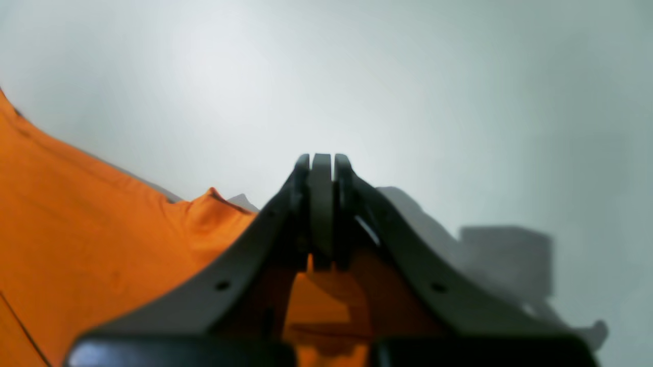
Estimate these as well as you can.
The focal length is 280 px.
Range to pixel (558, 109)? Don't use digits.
Fifteen centimetres
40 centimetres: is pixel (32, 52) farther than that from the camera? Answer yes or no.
No
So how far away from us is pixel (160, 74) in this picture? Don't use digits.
Twenty-two centimetres
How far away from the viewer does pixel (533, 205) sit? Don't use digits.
Fifteen centimetres
